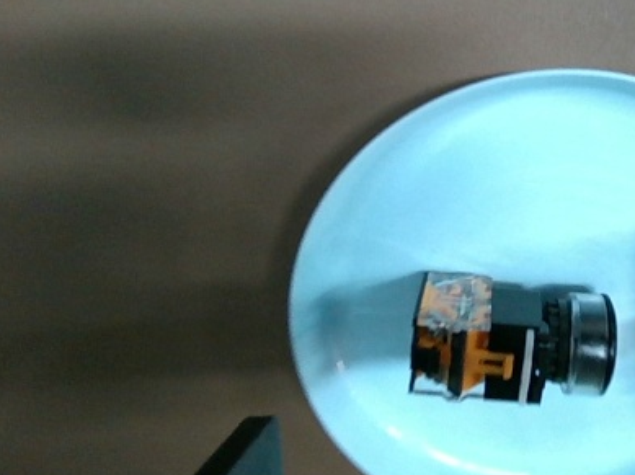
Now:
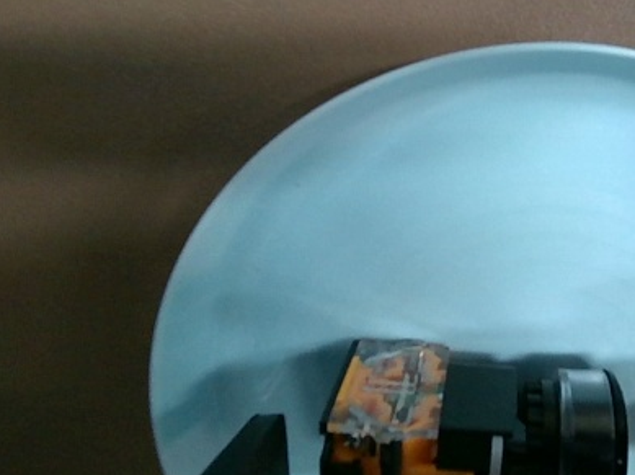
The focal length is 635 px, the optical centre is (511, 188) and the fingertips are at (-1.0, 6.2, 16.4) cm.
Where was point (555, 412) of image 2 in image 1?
[568, 320]
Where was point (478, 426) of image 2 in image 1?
[518, 323]
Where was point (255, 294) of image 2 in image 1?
[358, 238]
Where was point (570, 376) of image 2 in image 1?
[578, 297]
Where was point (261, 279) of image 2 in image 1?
[362, 228]
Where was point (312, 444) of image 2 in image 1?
[405, 335]
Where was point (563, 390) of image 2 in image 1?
[574, 306]
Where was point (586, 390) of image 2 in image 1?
[589, 306]
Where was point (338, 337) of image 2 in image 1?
[414, 269]
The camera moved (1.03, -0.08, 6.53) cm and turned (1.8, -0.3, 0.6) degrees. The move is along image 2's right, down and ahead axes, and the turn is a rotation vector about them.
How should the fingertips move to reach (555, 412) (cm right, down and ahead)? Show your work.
Same point in image 1: (568, 320)
Lens distortion: small
With the camera's turn undone = (568, 320) rotated by (-1.8, 0.3, -0.6) degrees = (573, 340)
Parallax in y = 340 - 412 = -72 px
Pixels from centre = 340 - 188 = 152 px
Depth = (focal length · move down - pixels from centre · move ahead) / parallax = (635 · (-0.08) - 152 · 6.53) / (-72) = (-50.8 - 992.56) / (-72) = -1043.36 / (-72) = 14.5 cm
Right of the camera = (x - centre x) · depth / focal length = (555 - 511) · 14.5 / 635 = 1.0 cm
Down from the camera = (y - centre y) · depth / focal length = (412 - 188) · 14.5 / 635 = 5.1 cm
From the fingertips = (right, down, depth) - fingertips = (1.0, 5.1, 14.5) - (-1.0, 6.2, 16.4) = (2.0, -1.1, -1.9) cm
Between the fingers? maybe
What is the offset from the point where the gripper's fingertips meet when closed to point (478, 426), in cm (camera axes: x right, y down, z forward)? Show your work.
Same point in image 1: (518, 323)
Lens distortion: small
With the camera's turn undone = (518, 323) rotated by (-1.8, 0.3, -0.6) degrees = (523, 344)
Parallax in y = 344 - 426 = -82 px
Pixels from centre = 344 - 188 = 156 px
Depth = (focal length · move down - pixels from centre · move ahead) / parallax = (635 · (-0.08) - 156 · 6.53) / (-82) = (-50.8 - 1018.68) / (-82) = -1069.48 / (-82) = 13.0 cm
Right of the camera = (x - centre x) · depth / focal length = (478 - 511) · 13.0 / 635 = -0.7 cm
Down from the camera = (y - centre y) · depth / focal length = (426 - 188) · 13.0 / 635 = 4.9 cm
From the fingertips = (right, down, depth) - fingertips = (-0.7, 4.9, 13.0) - (-1.0, 6.2, 16.4) = (0.3, -1.3, -3.4) cm
Between the fingers? maybe
